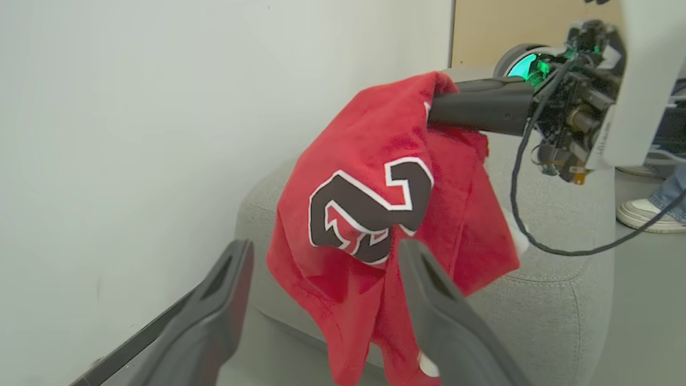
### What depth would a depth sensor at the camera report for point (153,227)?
Approx. 30.6 inches

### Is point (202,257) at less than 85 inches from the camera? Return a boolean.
True

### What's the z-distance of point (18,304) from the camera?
Approx. 22.9 inches

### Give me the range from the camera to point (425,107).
Approx. 7.8 inches

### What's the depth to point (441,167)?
Approx. 7.9 inches

